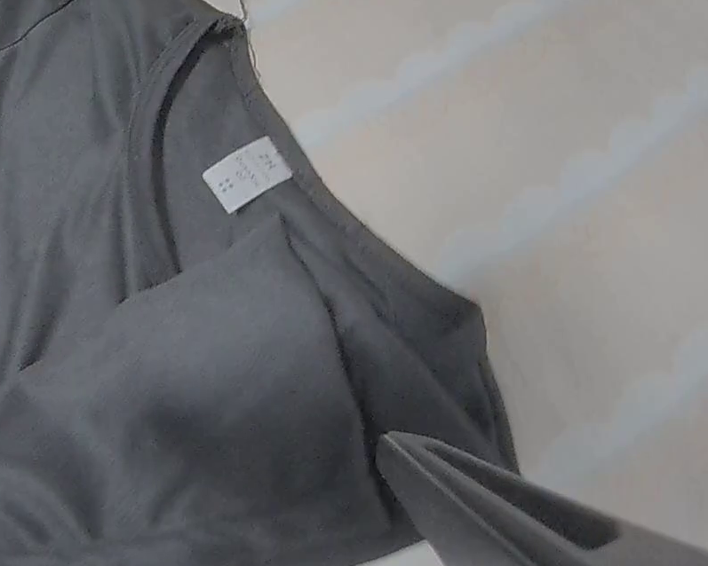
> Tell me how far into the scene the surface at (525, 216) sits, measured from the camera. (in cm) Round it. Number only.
18
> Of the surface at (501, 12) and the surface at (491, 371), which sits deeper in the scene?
surface at (501, 12)
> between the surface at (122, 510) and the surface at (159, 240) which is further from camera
surface at (159, 240)
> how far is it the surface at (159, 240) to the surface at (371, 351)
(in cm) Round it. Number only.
9
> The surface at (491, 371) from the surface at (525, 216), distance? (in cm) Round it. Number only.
6
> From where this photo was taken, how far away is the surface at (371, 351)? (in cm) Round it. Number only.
16
